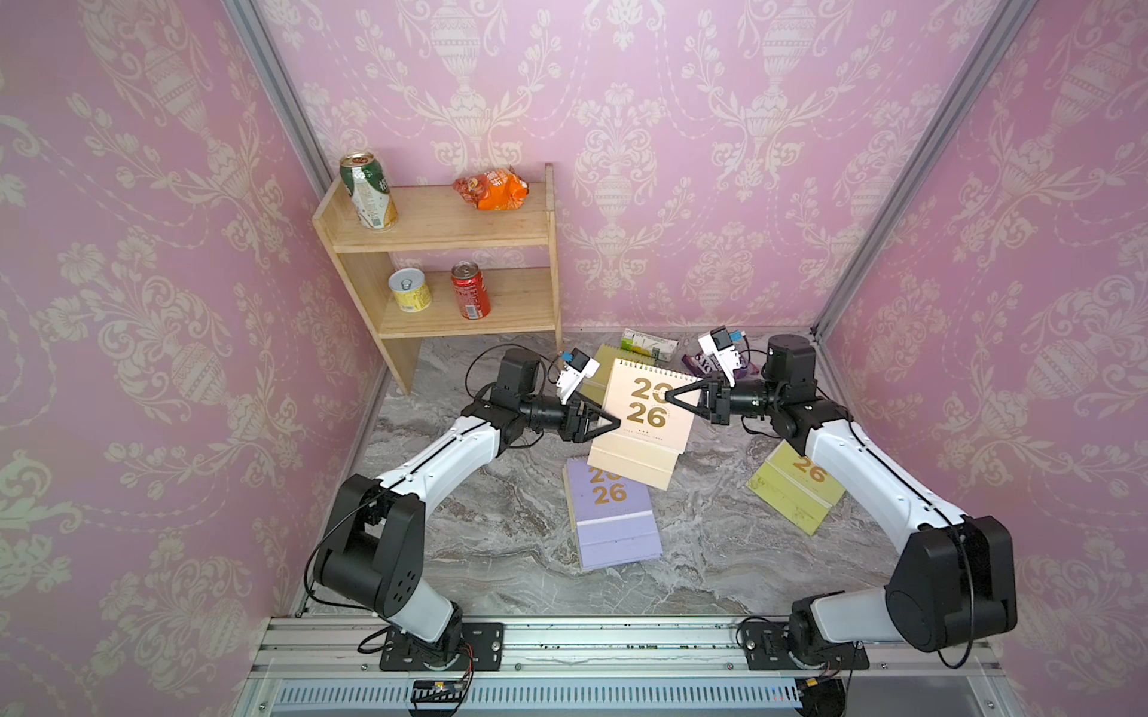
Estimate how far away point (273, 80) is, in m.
0.76
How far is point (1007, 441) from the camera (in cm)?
72.6
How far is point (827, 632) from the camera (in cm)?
62.5
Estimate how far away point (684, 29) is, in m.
0.73
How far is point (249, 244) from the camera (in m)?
0.74
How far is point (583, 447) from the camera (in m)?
1.00
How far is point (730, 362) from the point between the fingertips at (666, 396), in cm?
11.7
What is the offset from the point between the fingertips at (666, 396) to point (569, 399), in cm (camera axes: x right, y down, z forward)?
-16.2, 0.4, -1.0
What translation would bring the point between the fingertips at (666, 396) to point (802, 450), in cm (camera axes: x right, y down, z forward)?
16.2, 6.7, -13.6
